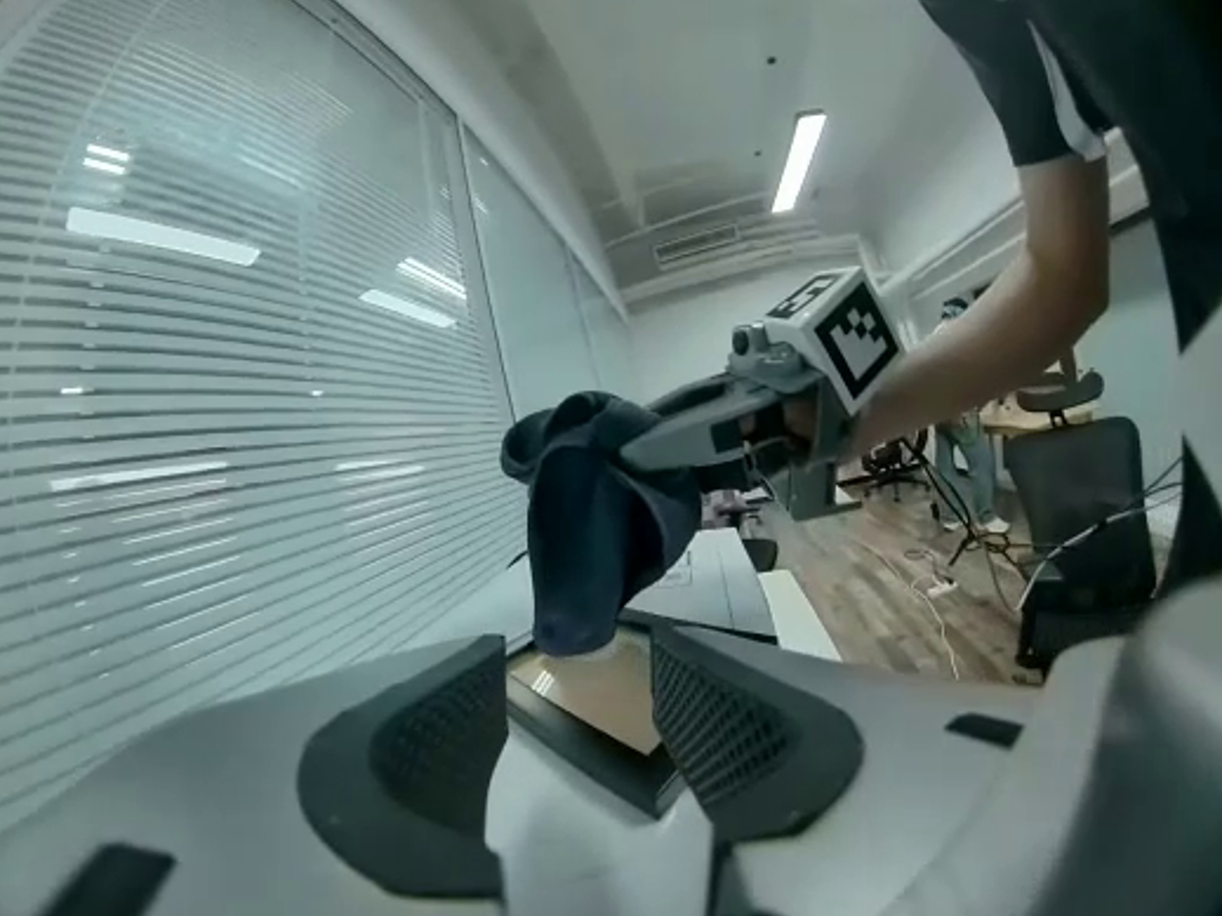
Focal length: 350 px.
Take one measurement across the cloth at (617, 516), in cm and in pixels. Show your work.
Real size ≈ 10.9 cm
Edge pixels: (529, 533), (700, 501)
Size in the image = √((700 - 529)² + (533 - 501)²) = 174 px
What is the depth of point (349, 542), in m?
0.427
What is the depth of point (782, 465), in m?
0.205
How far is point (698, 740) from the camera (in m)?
0.074
